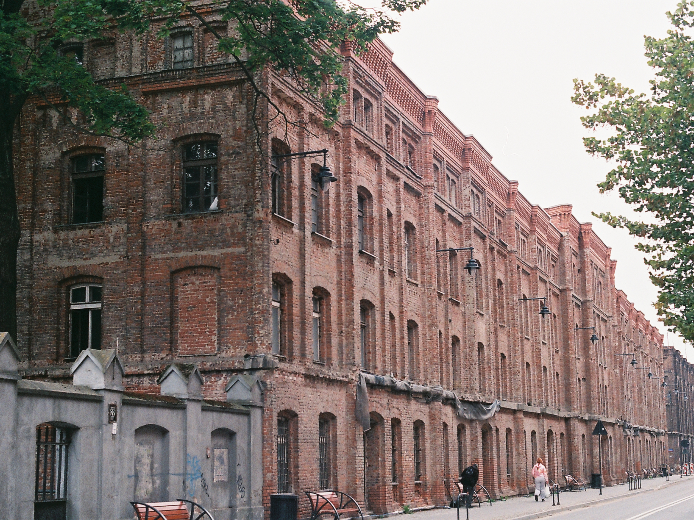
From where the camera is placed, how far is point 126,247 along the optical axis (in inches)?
881

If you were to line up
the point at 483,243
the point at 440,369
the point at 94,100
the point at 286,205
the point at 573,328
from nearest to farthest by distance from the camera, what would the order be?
the point at 94,100 → the point at 286,205 → the point at 440,369 → the point at 483,243 → the point at 573,328

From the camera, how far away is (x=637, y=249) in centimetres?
2557

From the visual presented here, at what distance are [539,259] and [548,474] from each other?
39.0ft

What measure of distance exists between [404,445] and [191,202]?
37.2ft

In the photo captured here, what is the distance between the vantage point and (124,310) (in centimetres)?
2213

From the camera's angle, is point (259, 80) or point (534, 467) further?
point (534, 467)

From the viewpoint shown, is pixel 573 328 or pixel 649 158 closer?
pixel 649 158

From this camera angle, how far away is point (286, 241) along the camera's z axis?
2256 centimetres

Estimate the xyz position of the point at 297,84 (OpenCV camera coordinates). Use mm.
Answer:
(-1300, -4604, 23900)

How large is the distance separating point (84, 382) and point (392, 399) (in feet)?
46.7

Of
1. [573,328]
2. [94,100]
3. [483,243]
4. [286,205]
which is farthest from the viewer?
[573,328]

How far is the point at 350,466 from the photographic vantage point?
81.6 ft

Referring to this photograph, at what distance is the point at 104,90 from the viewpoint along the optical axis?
63.3ft

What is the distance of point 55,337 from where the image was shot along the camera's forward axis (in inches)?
896

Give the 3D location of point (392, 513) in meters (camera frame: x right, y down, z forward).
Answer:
(1.35, 7.60, 27.26)

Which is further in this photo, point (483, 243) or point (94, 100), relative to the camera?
point (483, 243)

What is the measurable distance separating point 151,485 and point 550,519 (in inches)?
563

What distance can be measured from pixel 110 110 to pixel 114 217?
4.23 m

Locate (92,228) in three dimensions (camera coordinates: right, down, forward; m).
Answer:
(-6.38, -0.79, 22.84)

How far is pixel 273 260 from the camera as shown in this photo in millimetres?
21700

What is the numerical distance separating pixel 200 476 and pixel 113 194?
26.4ft

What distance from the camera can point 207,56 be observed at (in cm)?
2243
